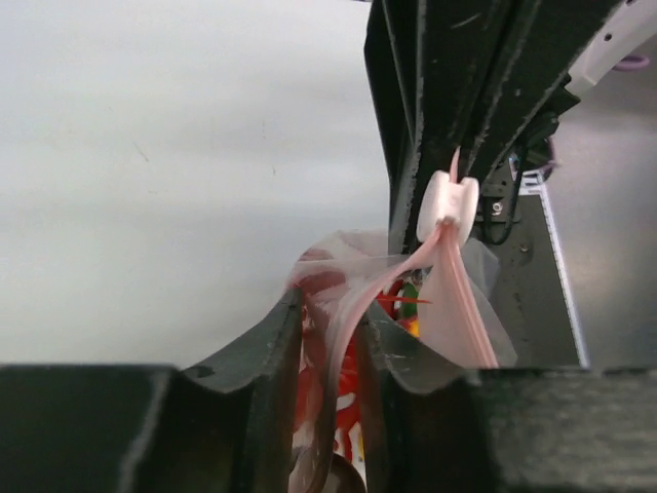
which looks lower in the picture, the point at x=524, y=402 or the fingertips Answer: the point at x=524, y=402
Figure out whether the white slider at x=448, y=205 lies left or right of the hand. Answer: right
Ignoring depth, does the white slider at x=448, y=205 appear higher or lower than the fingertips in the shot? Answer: higher
